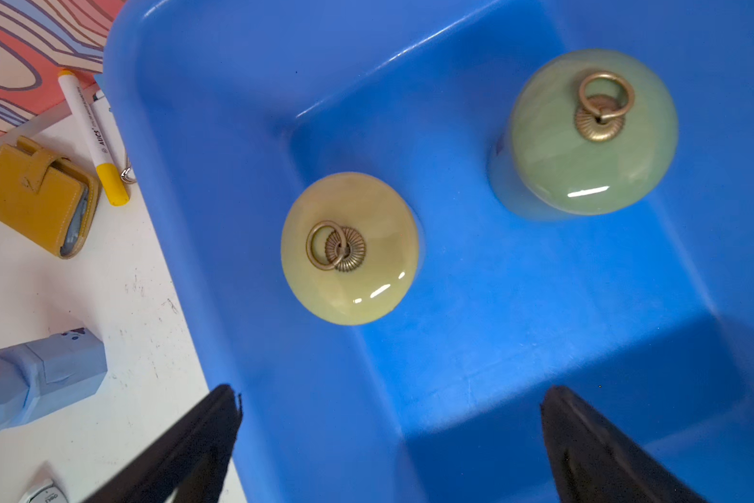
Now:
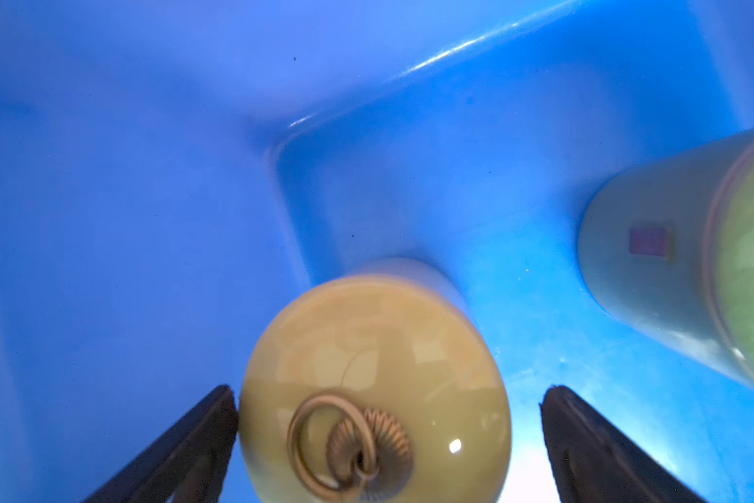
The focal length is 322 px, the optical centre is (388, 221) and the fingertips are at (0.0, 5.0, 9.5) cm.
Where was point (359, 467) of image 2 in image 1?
[339, 252]
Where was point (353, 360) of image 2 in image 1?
[337, 206]
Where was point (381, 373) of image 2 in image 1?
[351, 211]
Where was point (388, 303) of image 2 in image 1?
[353, 180]
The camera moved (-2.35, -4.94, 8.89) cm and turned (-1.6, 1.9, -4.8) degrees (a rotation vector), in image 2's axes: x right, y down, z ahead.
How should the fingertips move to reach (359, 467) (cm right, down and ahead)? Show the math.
Same point in image 1: (339, 252)
Lens distortion: small
Without the rotation = (339, 252) rotated by (1.6, -1.9, 4.8) degrees = (326, 238)
Disparity in y = 238 - 467 = -229 px
Pixels from centre = 238 - 221 = 17 px
Depth = (focal length * move down - pixels from centre * move ahead) / disparity = (322 * (-4.94) - 17 * 8.89) / (-229) = (-1590.68 - 151.13) / (-229) = -1741.81 / (-229) = 7.6 cm
Right of the camera: about -0.7 cm
Down from the camera: about 5.4 cm
Offset = (right, down, depth) - fingertips = (-0.7, 5.4, 7.6) - (0.0, 5.0, 9.5) = (-0.7, 0.4, -1.9) cm
Is that point where the fingertips would close? yes
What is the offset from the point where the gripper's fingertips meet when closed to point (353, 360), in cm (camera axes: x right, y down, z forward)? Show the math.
Same point in image 1: (337, 206)
Lens distortion: small
Without the rotation = (337, 206) rotated by (1.6, -1.9, 4.8) degrees = (328, 192)
Disparity in y = 192 - 360 = -168 px
Pixels from centre = 192 - 221 = -29 px
Depth = (focal length * move down - pixels from centre * move ahead) / disparity = (322 * (-4.94) - (-29) * 8.89) / (-168) = (-1590.68 - (-257.81)) / (-168) = -1332.87 / (-168) = 7.9 cm
Right of the camera: about -0.9 cm
Down from the camera: about 3.2 cm
Offset = (right, down, depth) - fingertips = (-0.9, 3.2, 7.9) - (0.0, 5.0, 9.5) = (-0.9, -1.8, -1.6) cm
Is that point where the fingertips would close? no
